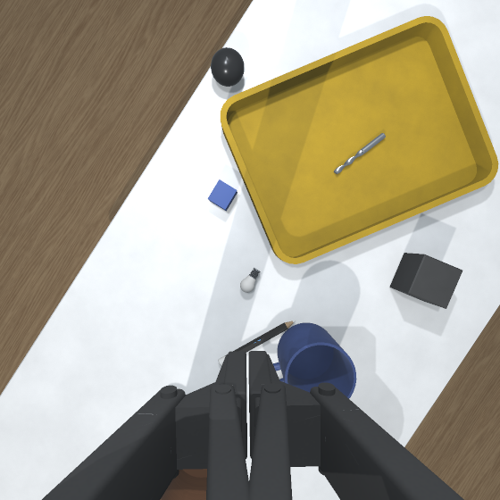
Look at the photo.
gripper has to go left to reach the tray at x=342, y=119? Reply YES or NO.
NO.

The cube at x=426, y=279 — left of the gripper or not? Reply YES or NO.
NO.

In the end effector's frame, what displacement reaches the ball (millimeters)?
23 mm left, 253 mm up, 274 mm forward.

